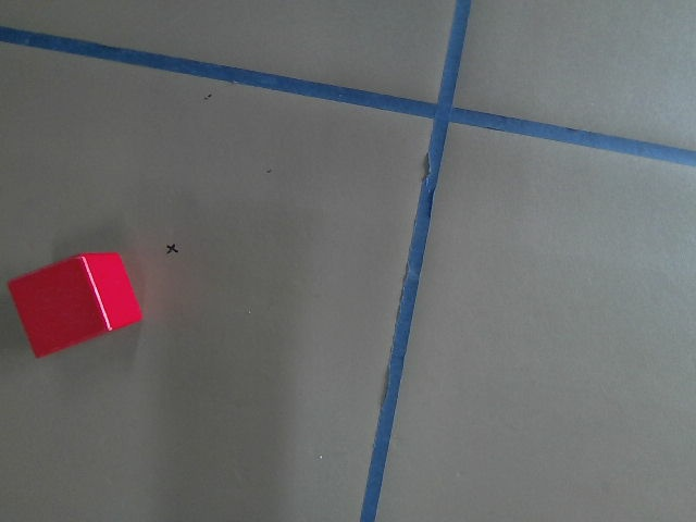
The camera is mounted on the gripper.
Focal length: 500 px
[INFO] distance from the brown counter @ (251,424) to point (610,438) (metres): 0.249
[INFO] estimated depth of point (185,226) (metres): 0.344
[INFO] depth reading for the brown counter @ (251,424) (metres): 0.348
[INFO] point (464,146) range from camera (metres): 0.342
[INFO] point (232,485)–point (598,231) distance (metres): 0.308
